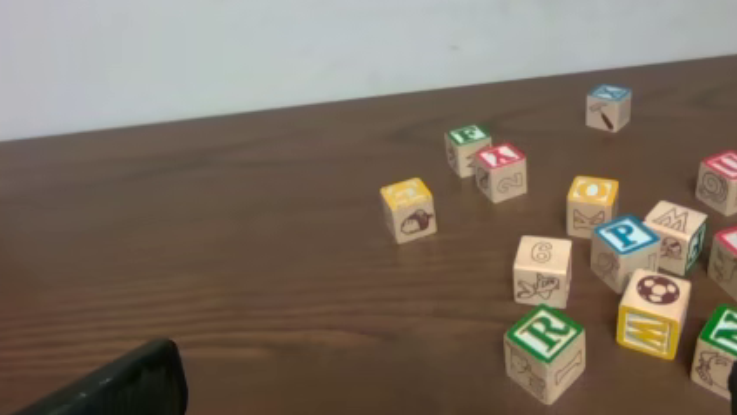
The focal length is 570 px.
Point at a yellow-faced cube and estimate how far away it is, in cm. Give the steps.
Location: (406, 197)
Opposite edges: (401, 181), (417, 238)
Apparent size = sqrt((417 - 401)^2 + (238 - 181)^2) = 59 px
True size ≈ 4.1 cm
Distance = focal length * true size / apparent size = 570 * 4.1 / 59 = 39.6 cm
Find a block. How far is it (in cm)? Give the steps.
Location: (546, 339)
Opposite edges: (515, 383), (574, 321)
Apparent size = sqrt((574 - 515)^2 + (383 - 321)^2) = 86 px
True size ≈ 4.3 cm
Distance = focal length * true size / apparent size = 570 * 4.3 / 86 = 28.5 cm
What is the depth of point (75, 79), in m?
0.59
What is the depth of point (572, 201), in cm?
36.7
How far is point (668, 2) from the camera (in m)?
0.59
